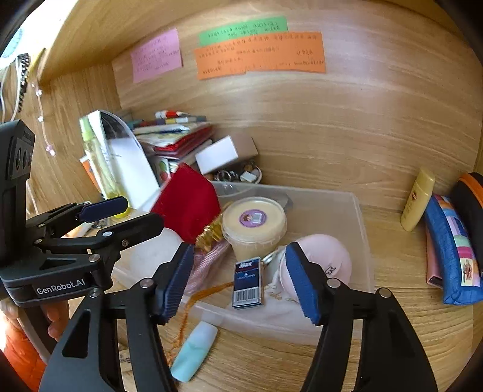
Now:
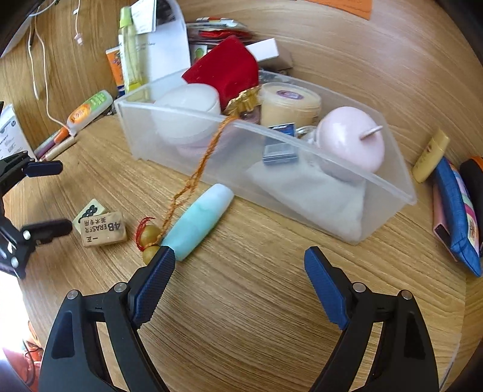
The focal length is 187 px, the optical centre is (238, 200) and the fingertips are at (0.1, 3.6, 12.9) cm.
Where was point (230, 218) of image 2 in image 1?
[218, 346]
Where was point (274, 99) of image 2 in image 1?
[236, 236]
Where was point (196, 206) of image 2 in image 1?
[188, 344]
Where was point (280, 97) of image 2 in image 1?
[243, 229]
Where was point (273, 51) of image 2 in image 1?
[232, 152]
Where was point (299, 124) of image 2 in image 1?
[265, 254]
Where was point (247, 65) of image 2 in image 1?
[204, 197]
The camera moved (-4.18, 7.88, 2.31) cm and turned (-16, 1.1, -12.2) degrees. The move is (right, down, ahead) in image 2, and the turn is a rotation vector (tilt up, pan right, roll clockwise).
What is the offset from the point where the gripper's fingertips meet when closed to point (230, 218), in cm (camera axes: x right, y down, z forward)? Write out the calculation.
In image 1: (218, 346)
Lens distortion: too large to triangulate
Depth by eye ~ 15.2 cm
Right of the camera = (x - centre x) * depth / focal length = (230 - 238) * 15.2 / 187 = -0.7 cm
Down from the camera = (y - centre y) * depth / focal length = (218 - 200) * 15.2 / 187 = 1.5 cm
Offset = (right, down, depth) - fingertips = (-0.7, 1.5, 15.2) - (0.1, 3.6, 12.9) = (-0.8, -2.1, 2.3) cm
Between the fingers? no
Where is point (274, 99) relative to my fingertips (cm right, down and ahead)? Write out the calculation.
In image 1: (236, 236)
Lens distortion: too large to triangulate
Depth by eye ~ 15.9 cm
Right of the camera ~ 3.5 cm
Down from the camera ~ -9.7 cm
Offset = (right, down, depth) - fingertips = (3.5, -9.7, 15.9) - (0.1, 3.6, 12.9) = (3.4, -13.3, 3.0) cm
Between the fingers? no
